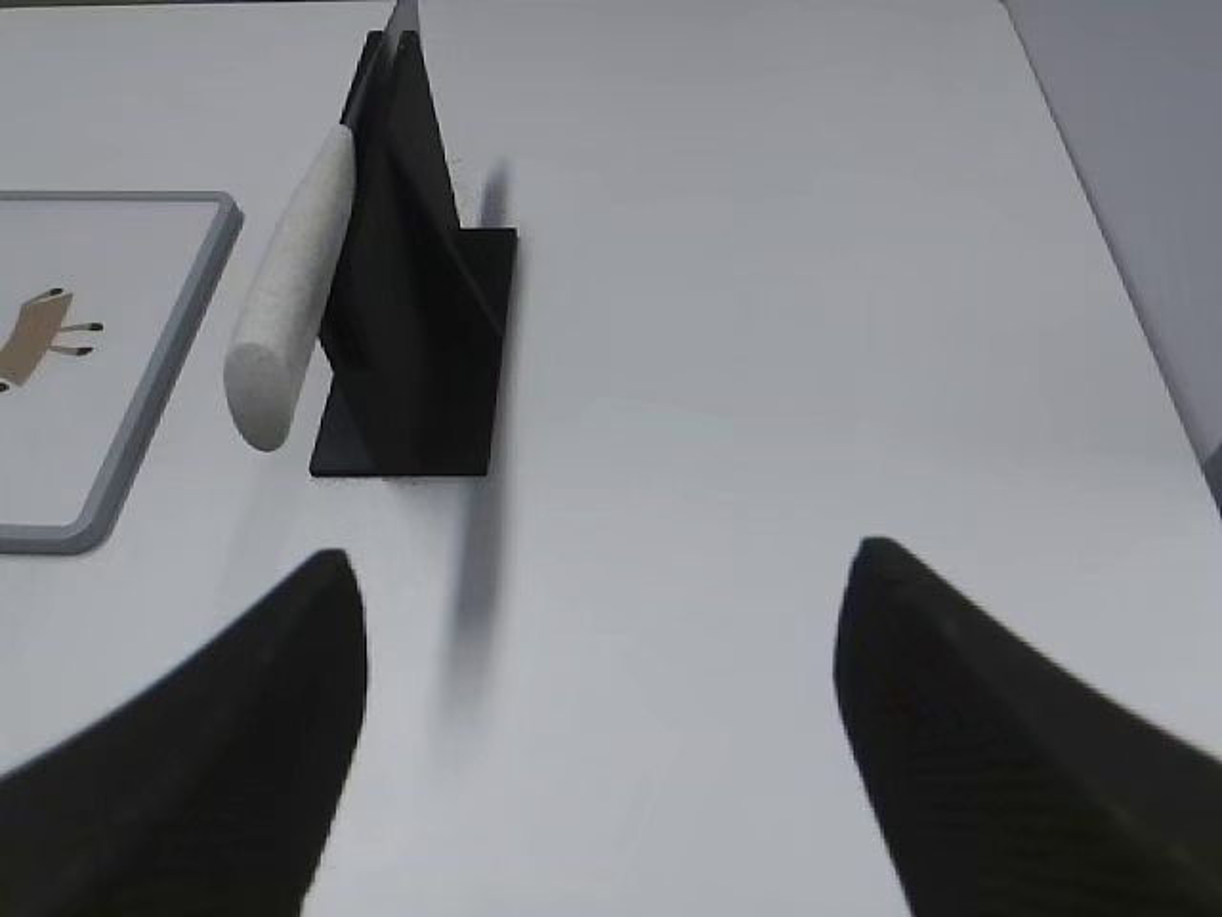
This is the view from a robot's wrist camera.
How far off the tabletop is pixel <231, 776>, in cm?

Around 26.1cm.

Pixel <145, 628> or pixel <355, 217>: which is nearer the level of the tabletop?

Pixel <145, 628>.

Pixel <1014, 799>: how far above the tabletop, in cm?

Around 25.9cm.

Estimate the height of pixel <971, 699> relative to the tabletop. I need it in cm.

Around 25.7cm.

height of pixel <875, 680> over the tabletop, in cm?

Around 23.9cm.

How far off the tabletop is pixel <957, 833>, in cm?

Around 24.8cm.

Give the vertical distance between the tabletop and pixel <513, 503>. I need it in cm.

Around 0.0cm.

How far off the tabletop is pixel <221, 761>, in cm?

Around 26.3cm.

